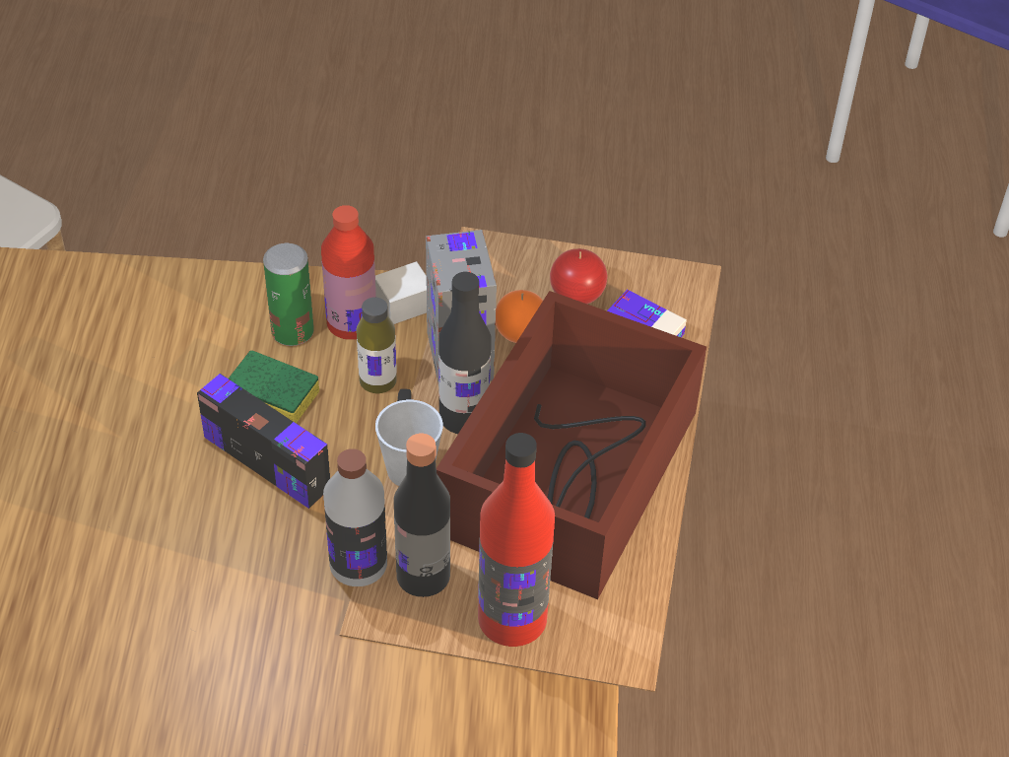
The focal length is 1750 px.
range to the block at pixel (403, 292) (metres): 2.18
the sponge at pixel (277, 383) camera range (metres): 2.10
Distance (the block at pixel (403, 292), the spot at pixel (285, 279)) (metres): 0.17
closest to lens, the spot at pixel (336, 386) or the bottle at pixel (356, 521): bottle at pixel (356, 521)
